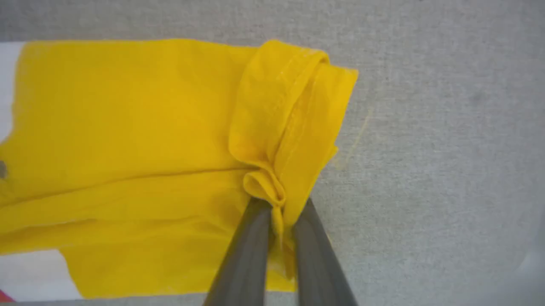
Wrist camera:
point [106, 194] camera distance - 0.091 m
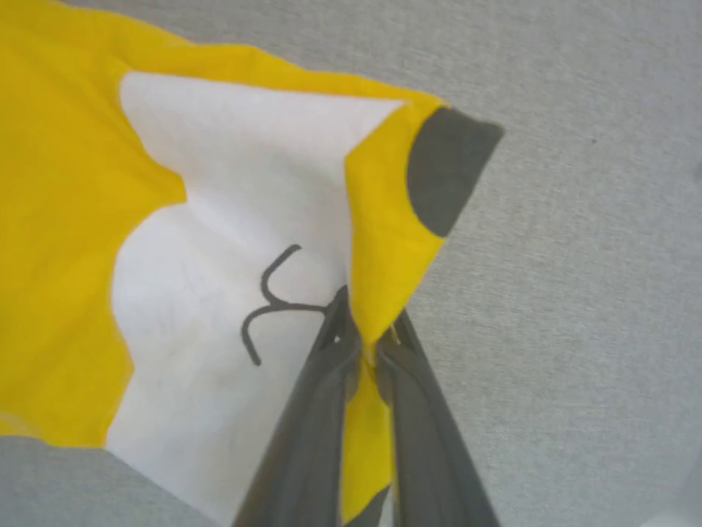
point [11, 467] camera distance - 0.138 m
